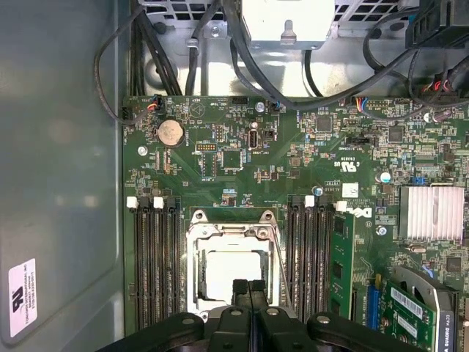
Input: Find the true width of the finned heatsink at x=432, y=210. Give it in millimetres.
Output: 48
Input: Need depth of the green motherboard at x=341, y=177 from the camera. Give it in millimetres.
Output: 234
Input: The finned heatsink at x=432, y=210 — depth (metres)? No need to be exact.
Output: 0.23
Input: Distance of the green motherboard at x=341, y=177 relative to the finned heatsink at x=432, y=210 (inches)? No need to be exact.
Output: 3
